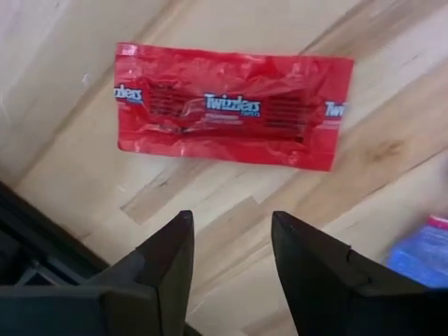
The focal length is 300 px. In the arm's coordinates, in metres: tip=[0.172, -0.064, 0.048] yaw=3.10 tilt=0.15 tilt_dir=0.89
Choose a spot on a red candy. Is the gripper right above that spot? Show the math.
Red candy: pixel (231, 106)
Spot straight below the gripper: (235, 161)
Offset right in the picture ≈ -0.003 m
Offset up in the picture ≈ 0.029 m
Picture right, in the arm's axes = (cos(yaw), sin(yaw)) = (cos(3.10), sin(3.10)) = (-0.999, 0.042)
Picture up, in the arm's axes = (-sin(yaw), cos(yaw)) = (-0.042, -0.999)
Move = offset right · picture right + offset up · picture up = -0.003 · (-0.999, 0.042) + 0.029 · (-0.042, -0.999) = (0.002, -0.029) m
Target = tip + move = (0.172, -0.064) + (0.002, -0.029) = (0.174, -0.093) m
Length of the move = √(0.002² + (-0.029)²) = 0.029 m
Lined up (within 0.02 m)? 0.029 ≥ 0.02, so no
